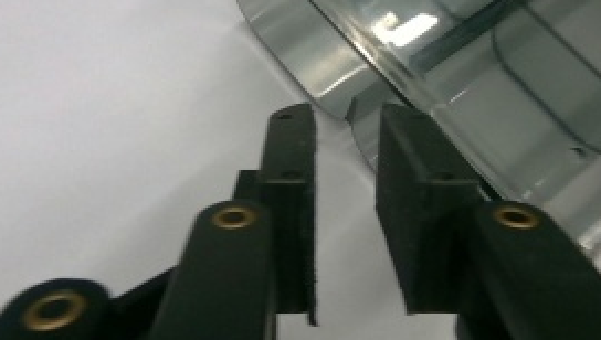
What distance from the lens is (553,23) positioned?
169 mm

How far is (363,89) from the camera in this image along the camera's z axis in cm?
12.0

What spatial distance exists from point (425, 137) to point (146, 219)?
0.284 ft

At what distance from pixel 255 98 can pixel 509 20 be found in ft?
0.303

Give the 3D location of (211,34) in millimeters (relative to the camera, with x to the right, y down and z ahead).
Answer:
(-30, -46, 164)

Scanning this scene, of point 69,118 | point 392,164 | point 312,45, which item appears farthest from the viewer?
point 69,118

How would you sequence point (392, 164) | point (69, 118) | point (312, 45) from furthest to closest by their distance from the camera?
1. point (69, 118)
2. point (312, 45)
3. point (392, 164)

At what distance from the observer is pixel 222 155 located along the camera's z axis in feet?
0.487

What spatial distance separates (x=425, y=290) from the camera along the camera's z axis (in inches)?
3.36

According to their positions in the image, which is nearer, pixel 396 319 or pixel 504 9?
pixel 396 319

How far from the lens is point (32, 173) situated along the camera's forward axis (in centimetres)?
14.4

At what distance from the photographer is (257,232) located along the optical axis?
0.236 feet

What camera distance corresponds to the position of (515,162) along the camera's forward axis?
15.0cm

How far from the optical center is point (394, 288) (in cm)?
13.6

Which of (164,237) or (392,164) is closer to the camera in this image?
(392,164)

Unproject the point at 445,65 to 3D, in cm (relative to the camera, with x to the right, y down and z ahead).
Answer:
(4.9, -3.5, 16.0)

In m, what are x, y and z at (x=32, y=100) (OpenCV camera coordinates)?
(-0.084, -0.022, 0.152)

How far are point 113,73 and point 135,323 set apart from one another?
0.108m

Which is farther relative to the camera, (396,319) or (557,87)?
(557,87)

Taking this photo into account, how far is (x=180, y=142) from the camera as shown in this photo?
14.9cm

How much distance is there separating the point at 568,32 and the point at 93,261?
0.174m

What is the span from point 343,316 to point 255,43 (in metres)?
0.093

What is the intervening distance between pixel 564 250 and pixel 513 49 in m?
0.117
